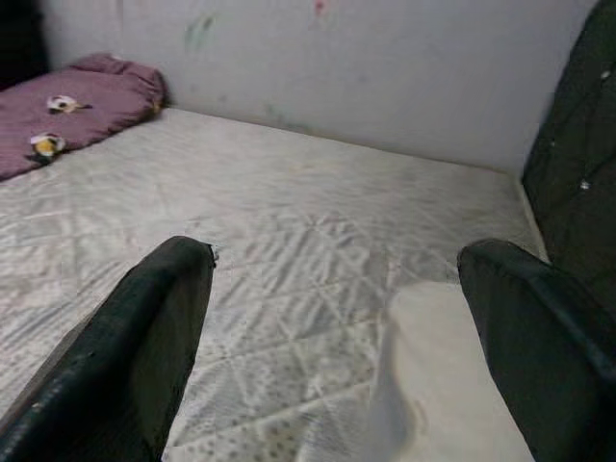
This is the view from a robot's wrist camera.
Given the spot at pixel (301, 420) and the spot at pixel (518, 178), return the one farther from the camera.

spot at pixel (518, 178)

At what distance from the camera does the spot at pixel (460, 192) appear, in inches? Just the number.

41

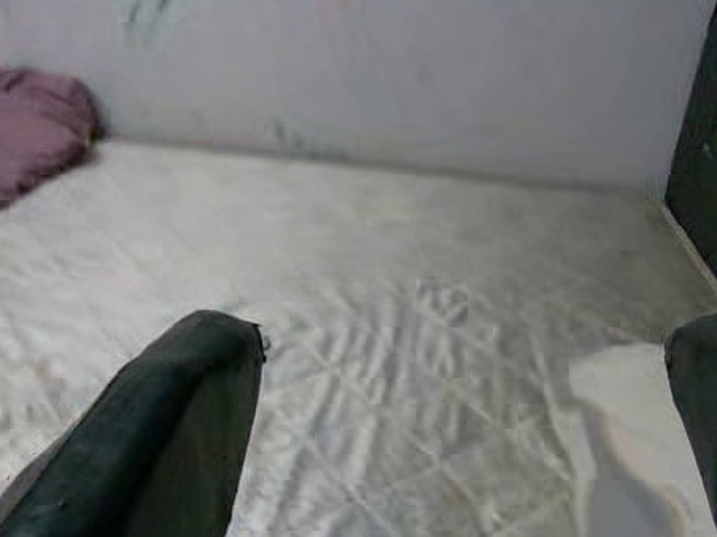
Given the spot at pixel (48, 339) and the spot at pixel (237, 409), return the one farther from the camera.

spot at pixel (48, 339)

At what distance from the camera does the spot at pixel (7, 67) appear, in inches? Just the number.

60

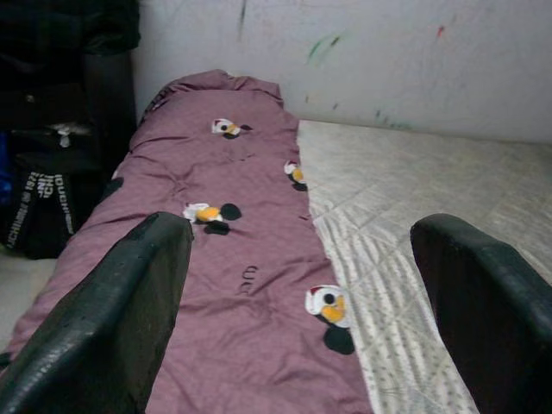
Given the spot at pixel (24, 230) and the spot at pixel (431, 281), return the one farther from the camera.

spot at pixel (24, 230)

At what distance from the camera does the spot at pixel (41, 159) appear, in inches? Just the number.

41

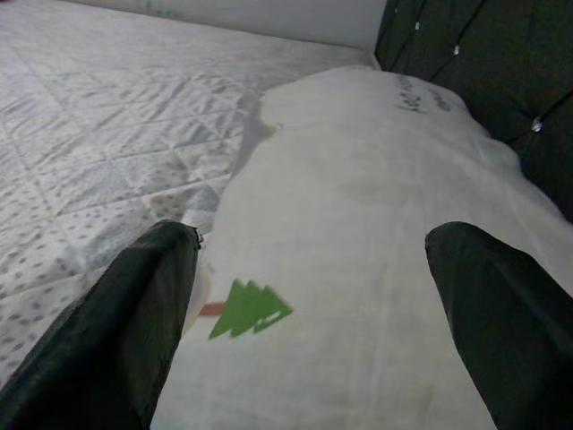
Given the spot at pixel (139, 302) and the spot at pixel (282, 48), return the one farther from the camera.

spot at pixel (282, 48)

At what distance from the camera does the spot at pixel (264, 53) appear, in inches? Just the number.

42

